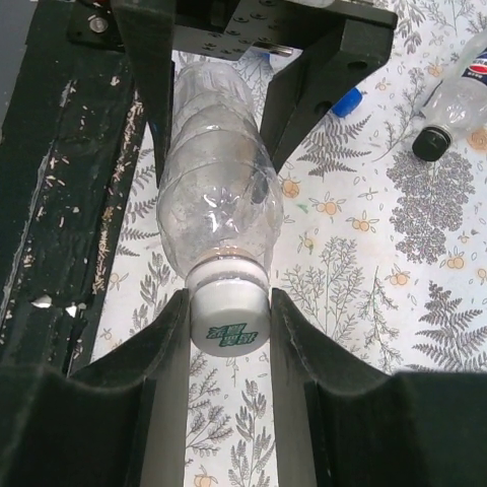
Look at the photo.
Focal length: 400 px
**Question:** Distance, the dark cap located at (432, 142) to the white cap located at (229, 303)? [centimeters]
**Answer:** 32.9 cm

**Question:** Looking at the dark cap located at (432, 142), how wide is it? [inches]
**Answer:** 1.2 in

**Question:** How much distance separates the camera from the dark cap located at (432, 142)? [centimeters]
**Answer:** 37.4 cm

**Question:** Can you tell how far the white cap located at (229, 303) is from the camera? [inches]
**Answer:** 5.1 in

